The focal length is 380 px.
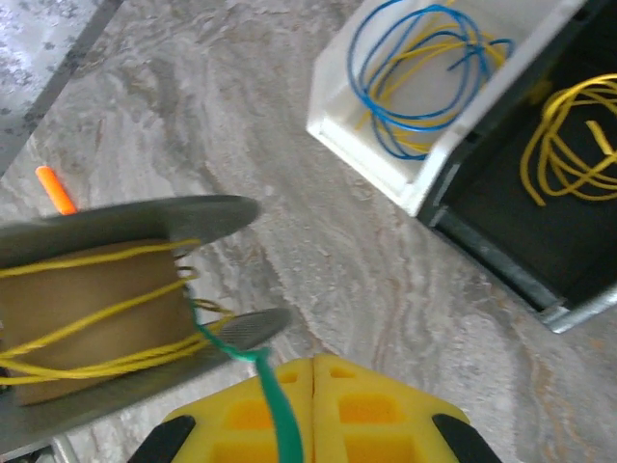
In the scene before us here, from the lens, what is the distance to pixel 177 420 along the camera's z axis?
6.3 centimetres

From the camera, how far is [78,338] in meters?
0.160

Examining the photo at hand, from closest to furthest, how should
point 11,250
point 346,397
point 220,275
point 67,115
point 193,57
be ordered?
point 346,397
point 11,250
point 220,275
point 193,57
point 67,115

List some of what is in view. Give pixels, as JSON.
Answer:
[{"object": "green cable", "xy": [272, 395]}]

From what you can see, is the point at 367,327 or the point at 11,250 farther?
the point at 367,327

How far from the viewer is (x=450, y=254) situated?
0.978 feet

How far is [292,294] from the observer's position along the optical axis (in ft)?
1.129

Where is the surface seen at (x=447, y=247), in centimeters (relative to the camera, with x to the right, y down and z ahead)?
(11.0, 1.2, 30.0)

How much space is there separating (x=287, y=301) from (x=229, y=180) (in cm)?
13.9

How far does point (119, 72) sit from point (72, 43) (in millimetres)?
142

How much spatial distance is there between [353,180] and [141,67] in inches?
12.66

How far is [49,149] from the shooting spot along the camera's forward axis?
0.510 m

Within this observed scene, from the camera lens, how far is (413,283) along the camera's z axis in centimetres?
30.6

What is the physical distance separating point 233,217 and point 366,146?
0.131 meters

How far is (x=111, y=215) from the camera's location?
5.56 inches

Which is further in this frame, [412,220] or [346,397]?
[412,220]

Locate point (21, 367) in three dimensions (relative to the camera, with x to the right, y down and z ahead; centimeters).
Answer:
(-12.0, 5.7, 15.5)

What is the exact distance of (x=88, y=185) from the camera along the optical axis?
47.0cm
